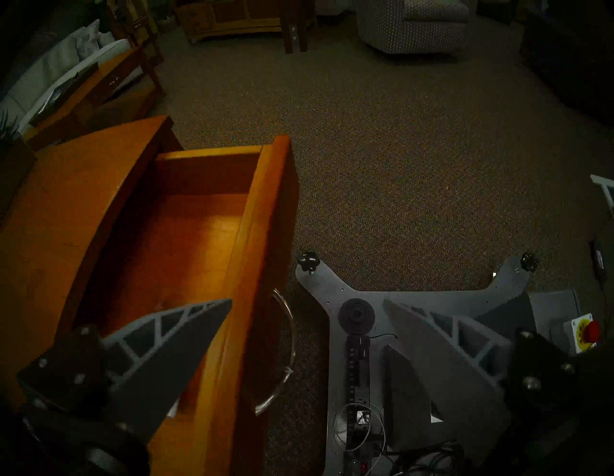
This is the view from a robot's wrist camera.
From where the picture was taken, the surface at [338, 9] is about 1.968 m away.
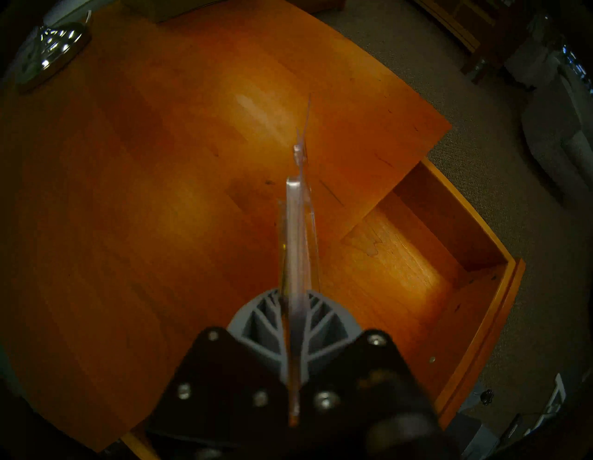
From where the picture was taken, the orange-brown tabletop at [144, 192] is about 0.175 m away.
